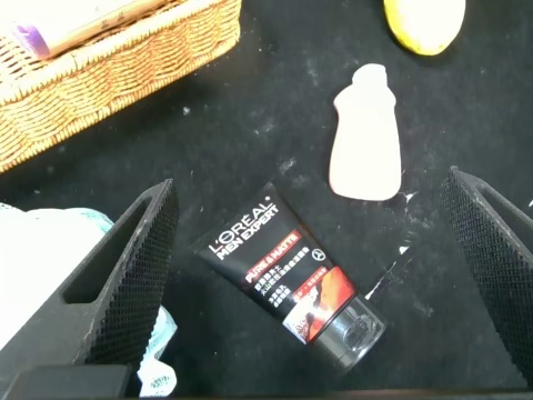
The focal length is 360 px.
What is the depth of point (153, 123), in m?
0.269
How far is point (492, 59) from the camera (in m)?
0.367
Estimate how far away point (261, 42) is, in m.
0.311
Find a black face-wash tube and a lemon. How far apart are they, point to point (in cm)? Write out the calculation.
Black face-wash tube: pixel (262, 250), depth ≈ 23.8 cm
Lemon: pixel (423, 20), depth ≈ 31.0 cm
Difference across the image ≈ 23.4 cm
Depth difference = 31.0 - 23.8 = 7.2 cm
Straight-line distance = √(difference across the image² + depth difference²) = √(23.4² + 7.2²) = 24.5 cm
